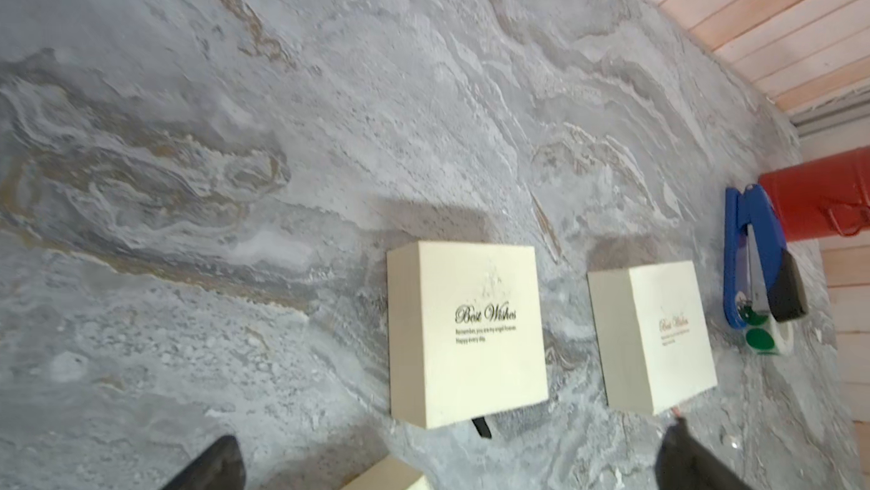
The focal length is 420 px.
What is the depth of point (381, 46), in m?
0.25
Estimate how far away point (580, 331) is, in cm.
30.0
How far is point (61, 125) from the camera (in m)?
0.16
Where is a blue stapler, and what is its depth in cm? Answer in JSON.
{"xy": [762, 280], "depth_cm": 41.5}
